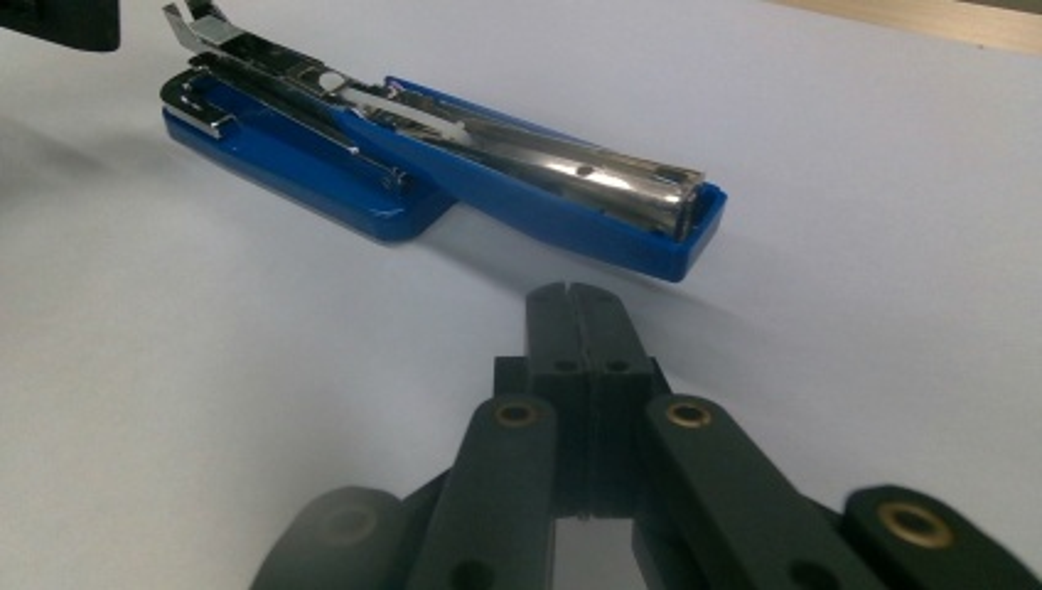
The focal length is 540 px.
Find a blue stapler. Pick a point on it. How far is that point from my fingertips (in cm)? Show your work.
Where the fingertips would meet: pixel (562, 325), depth ~ 11.2 cm
Blue stapler: pixel (377, 153), depth ~ 16.1 cm
Ahead = object depth - fingertip depth = 16.1 - 11.2 = 4.9 cm
Right of the fingertips ~ -5.2 cm
Down from the fingertips ~ -4.9 cm
Total distance = sqrt(ahead**2 + right**2 + down**2) = sqrt(4.9**2 + (-5.2)**2 + (-4.9)**2) = 8.7 cm
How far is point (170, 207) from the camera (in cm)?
18.5
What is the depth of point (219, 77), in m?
0.19
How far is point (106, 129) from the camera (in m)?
0.22
